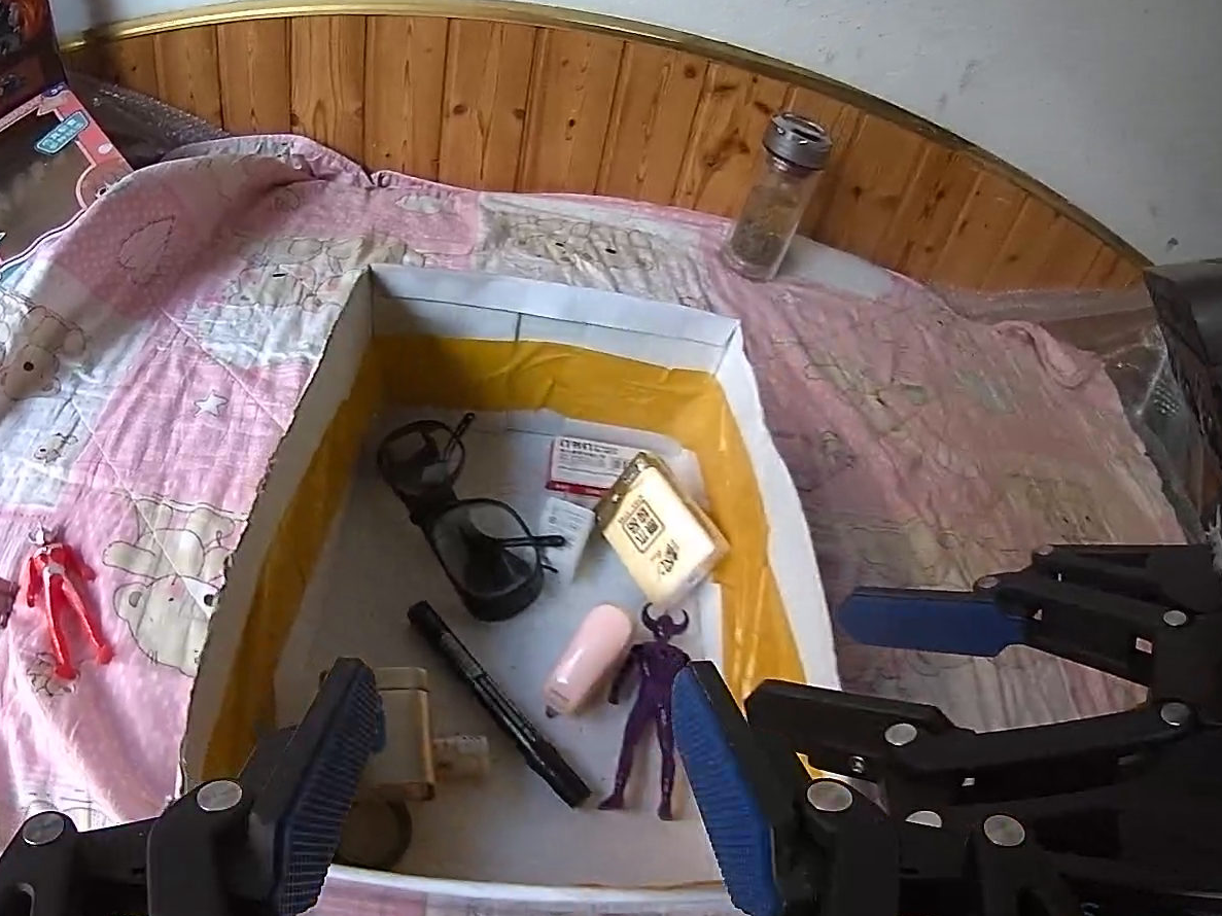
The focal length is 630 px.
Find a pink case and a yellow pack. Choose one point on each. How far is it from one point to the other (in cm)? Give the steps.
Pink case: at (586, 657), depth ≈ 30.2 cm
Yellow pack: at (662, 537), depth ≈ 34.4 cm
Offset across the image ≈ 7.3 cm
Depth offset = 34.4 - 30.2 = 4.2 cm
Distance = sqrt(offset across the image^2 + depth offset^2) = sqrt(7.3^2 + 4.2^2) = 8.4 cm
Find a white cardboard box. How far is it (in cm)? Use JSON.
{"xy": [293, 446], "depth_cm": 26.1}
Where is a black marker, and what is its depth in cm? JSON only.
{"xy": [499, 700], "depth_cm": 30.9}
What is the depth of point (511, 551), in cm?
35.6
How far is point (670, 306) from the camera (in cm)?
34.8
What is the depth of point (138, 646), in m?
0.30
